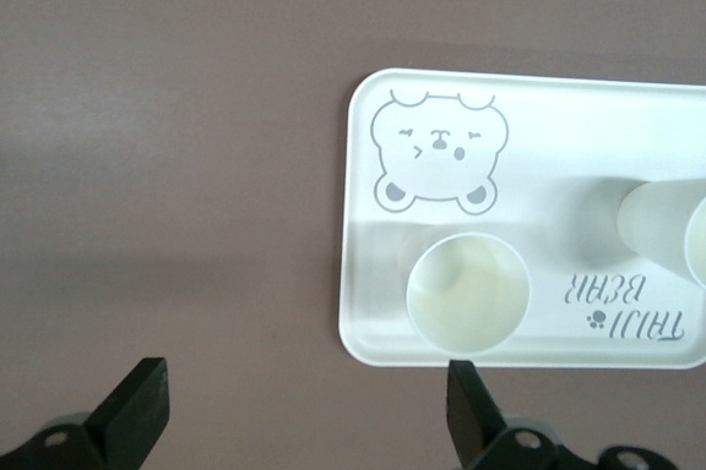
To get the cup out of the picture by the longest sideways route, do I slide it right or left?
Left
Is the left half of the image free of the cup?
Yes
